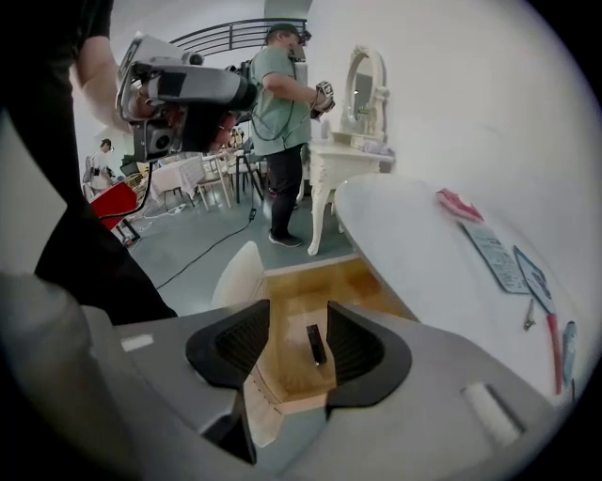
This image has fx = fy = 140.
Does point <220, 240> appear closer to the camera than point <371, 230> in this picture? Return a boolean. -> false
distance from camera to point <321, 326>? -> around 26.7 cm
Where in the image do you see a dark makeup stick, and how far from the camera (in centimeters)? -> <315, 346>, 20.9 cm
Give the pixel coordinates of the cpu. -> not in view
